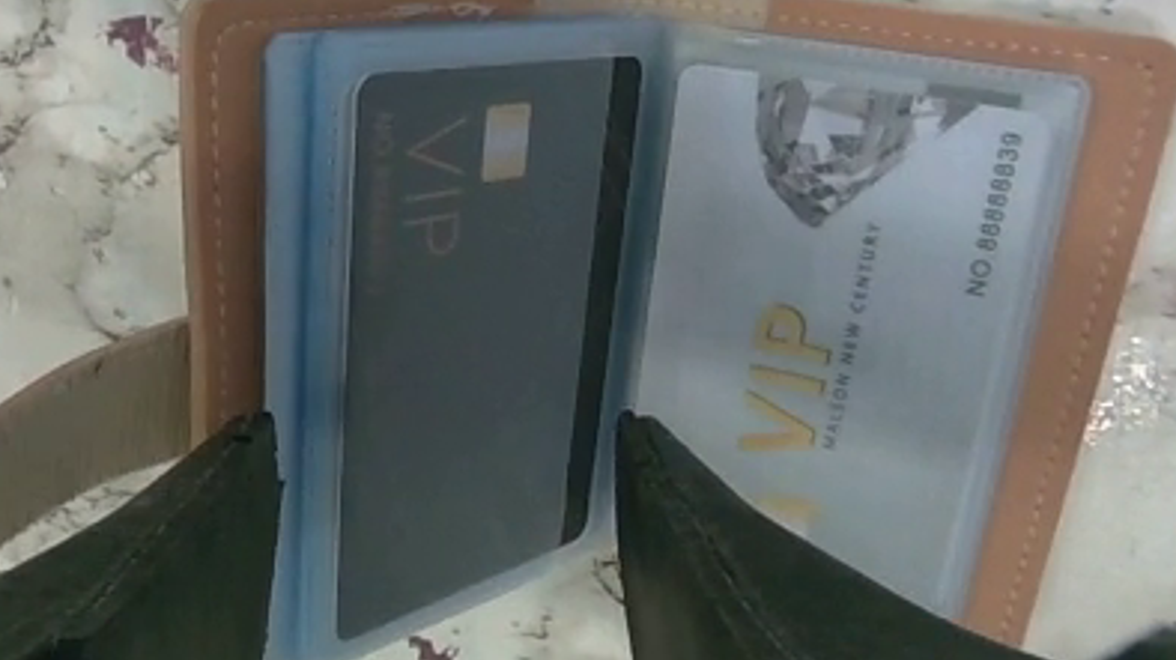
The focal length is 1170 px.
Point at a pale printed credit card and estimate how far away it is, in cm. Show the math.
Location: (855, 225)
Edges: (654, 270), (1024, 354)
Apparent size = √((1024 − 654)² + (354 − 270)²) = 379 px
Real size ≈ 5.7 cm
Distance from the camera = focal length × real size / apparent size = 1170 × 5.7 / 379 = 17.6 cm
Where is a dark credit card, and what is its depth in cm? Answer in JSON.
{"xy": [490, 165], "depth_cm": 16.4}
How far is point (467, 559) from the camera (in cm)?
18.9
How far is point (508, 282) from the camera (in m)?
0.174
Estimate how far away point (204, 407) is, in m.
0.149
